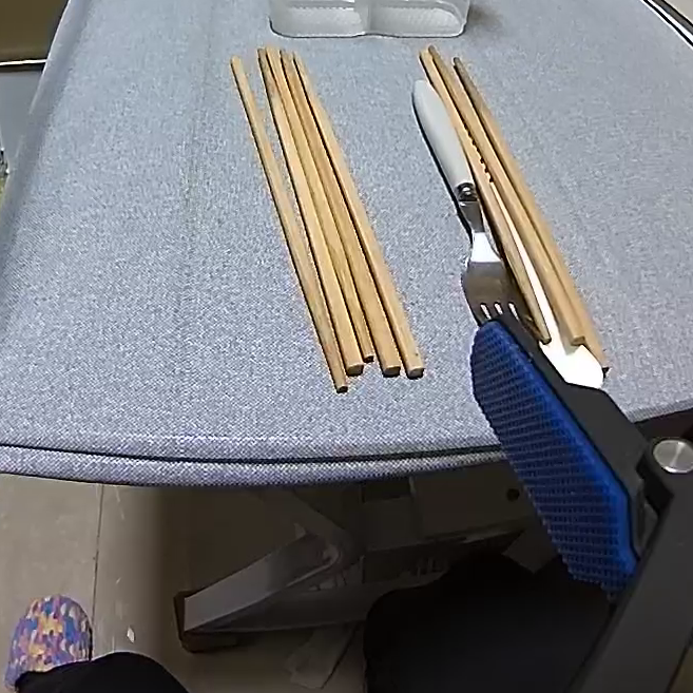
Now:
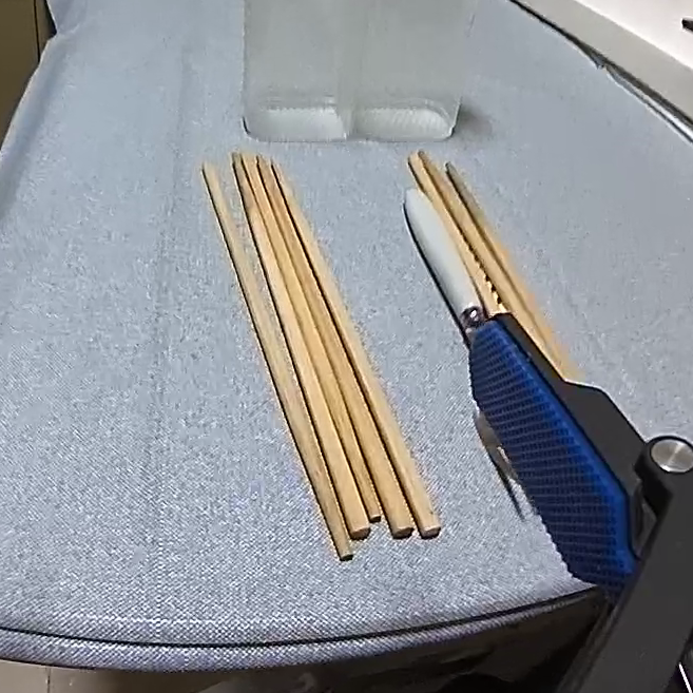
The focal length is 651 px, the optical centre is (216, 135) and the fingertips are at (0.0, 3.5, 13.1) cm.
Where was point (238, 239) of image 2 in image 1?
[261, 123]
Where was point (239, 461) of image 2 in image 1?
[255, 308]
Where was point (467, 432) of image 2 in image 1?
[455, 292]
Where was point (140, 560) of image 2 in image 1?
[169, 388]
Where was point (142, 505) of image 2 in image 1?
[173, 344]
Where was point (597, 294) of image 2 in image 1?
[586, 179]
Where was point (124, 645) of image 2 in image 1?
[155, 460]
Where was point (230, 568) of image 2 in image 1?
[243, 395]
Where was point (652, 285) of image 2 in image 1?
[641, 175]
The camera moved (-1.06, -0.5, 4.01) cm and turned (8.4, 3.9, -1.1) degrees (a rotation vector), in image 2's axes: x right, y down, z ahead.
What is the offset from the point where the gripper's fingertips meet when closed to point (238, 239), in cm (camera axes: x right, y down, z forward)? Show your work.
Same point in image 1: (261, 123)
Lens distortion: small
Without the rotation = (261, 123) rotated by (-8.4, -3.9, 1.1) degrees = (216, 219)
Shift in x = 216 - 238 = -22 px
Pixels from centre = 216 - 216 = 0 px
Depth = (focal length × move right - pixels from centre × move ahead) / shift = (651 × (-1.06) - 0 × 4.01) / (-22) = (-690.06 - 0) / (-22) = -690.06 / (-22) = 31.4 cm
Right of the camera = (x - centre x) × depth / focal length = (238 - 216) × 31.4 / 651 = 1.1 cm
Down from the camera = (y - centre y) × depth / focal length = (239 - 135) × 31.4 / 651 = 5.0 cm
From the fingertips = (right, down, depth) - fingertips = (1.1, 5.0, 31.4) - (0.0, 3.5, 13.1) = (1.1, 1.5, 18.3) cm
Between the fingers? no
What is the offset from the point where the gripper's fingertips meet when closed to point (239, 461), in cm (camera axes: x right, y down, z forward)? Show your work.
Same point in image 1: (255, 308)
Lens distortion: too large to triangulate
Estimated depth ≈ 19.7 cm
Right of the camera ≈ 0.8 cm
Down from the camera ≈ 10.9 cm
From the fingertips = (right, down, depth) - fingertips = (0.8, 10.9, 19.7) - (0.0, 3.5, 13.1) = (0.8, 7.4, 6.6) cm
Between the fingers? no
